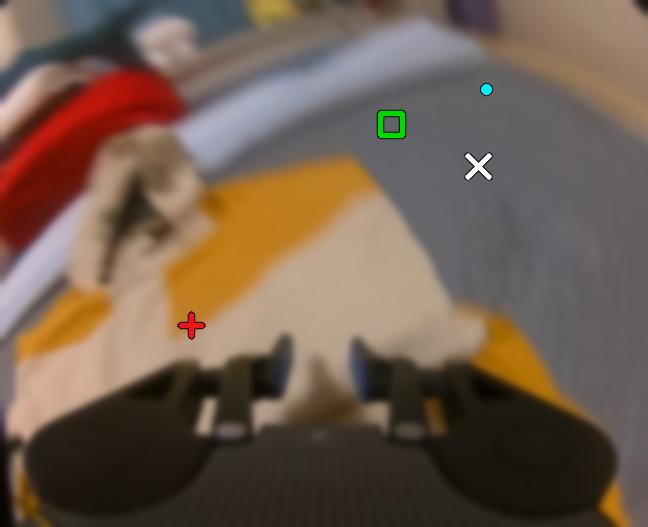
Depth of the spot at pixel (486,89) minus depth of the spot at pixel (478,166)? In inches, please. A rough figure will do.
5 inches
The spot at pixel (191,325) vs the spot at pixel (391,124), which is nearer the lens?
the spot at pixel (191,325)
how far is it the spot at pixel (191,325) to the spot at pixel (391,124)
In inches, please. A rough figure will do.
16 inches
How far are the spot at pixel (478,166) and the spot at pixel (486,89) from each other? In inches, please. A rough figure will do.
12 inches
